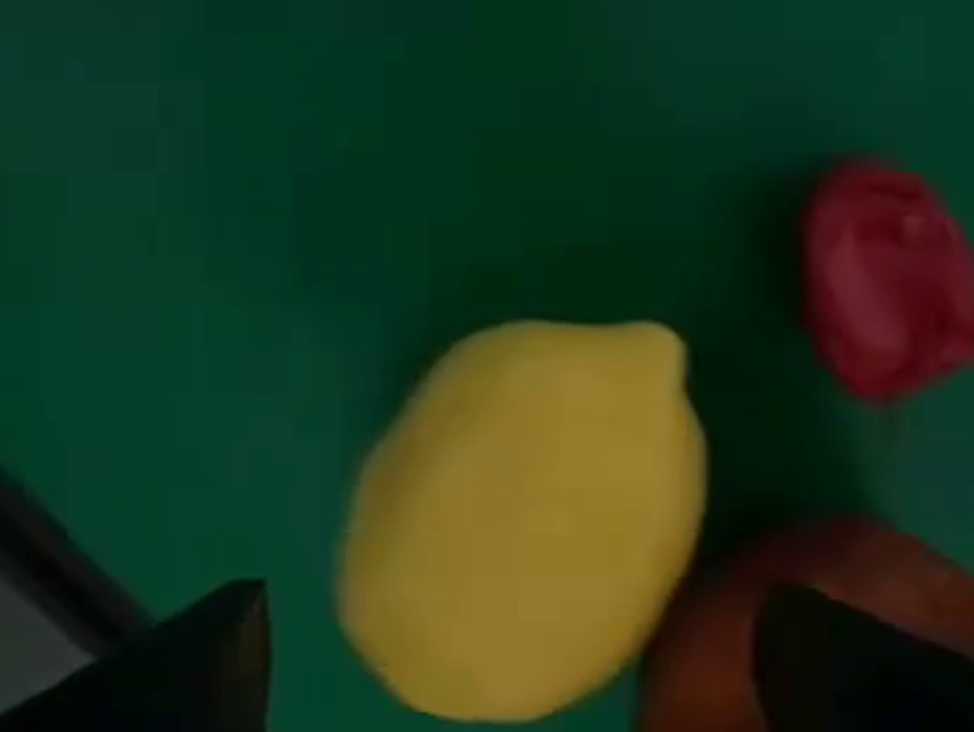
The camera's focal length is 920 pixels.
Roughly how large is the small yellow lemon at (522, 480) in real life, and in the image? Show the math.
True size ≈ 6.1 cm
Edge pixels: (522, 322), (522, 722)
Size in pixels = 722 − 322 = 400 px
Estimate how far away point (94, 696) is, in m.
0.073
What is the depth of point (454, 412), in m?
0.128
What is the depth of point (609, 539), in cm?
12.6
